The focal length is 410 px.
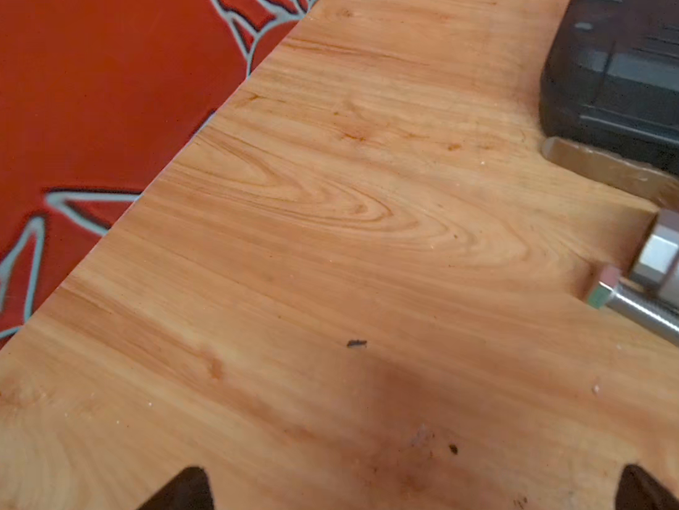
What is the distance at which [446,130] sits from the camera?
28.4cm

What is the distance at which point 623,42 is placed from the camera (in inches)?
7.87

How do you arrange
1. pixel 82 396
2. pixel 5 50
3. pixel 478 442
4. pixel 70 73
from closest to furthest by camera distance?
1. pixel 478 442
2. pixel 82 396
3. pixel 5 50
4. pixel 70 73

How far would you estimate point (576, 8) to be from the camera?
0.227 meters

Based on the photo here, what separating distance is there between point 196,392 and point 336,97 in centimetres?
21.3

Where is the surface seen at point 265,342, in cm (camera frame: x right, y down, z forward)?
(-3.6, 4.2, 22.7)

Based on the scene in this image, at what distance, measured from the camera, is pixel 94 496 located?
0.206 m

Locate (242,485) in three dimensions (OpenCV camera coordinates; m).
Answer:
(-0.040, 0.094, 0.194)

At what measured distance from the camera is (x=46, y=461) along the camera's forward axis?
218 mm

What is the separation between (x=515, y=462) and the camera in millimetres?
173

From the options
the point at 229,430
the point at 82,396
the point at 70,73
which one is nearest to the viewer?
the point at 229,430

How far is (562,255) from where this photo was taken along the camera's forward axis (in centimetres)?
21.8

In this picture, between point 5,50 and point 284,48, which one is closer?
point 5,50

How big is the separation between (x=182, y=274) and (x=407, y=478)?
165mm

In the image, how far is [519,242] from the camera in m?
0.228

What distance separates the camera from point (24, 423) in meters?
0.230

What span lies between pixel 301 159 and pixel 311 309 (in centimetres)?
10.8

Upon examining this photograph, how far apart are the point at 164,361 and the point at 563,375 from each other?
0.660 ft

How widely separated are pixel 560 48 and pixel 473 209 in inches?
3.92

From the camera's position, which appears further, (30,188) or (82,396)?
(30,188)

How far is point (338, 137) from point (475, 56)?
0.132 m

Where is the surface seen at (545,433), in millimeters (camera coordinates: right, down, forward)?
(94, 75, 175)
